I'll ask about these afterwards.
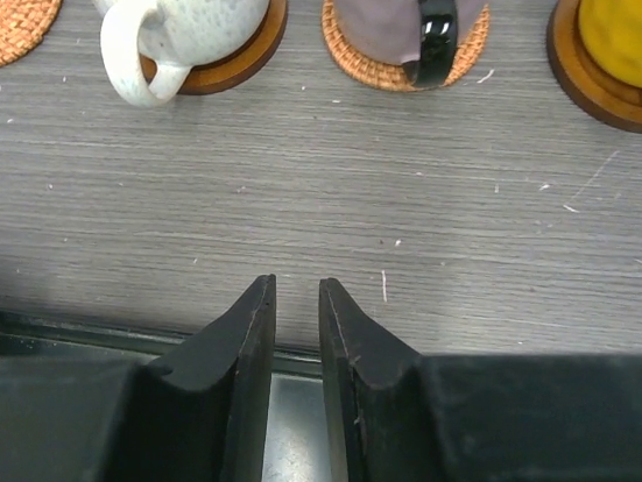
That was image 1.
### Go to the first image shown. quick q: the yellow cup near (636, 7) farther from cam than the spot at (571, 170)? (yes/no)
No.

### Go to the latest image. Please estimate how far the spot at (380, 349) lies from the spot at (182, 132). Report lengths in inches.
They're about 8.8 in apart.

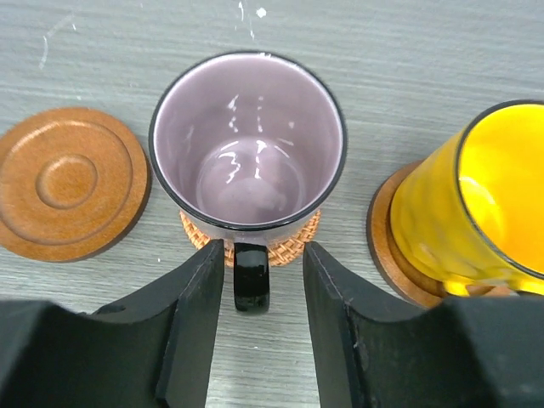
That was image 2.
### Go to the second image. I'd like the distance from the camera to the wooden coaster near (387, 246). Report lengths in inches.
It's 8.8 in away.

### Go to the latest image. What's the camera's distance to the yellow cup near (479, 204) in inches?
Looks like 8.7 in.

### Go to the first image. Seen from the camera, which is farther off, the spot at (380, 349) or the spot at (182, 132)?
The spot at (182, 132), it's more distant.

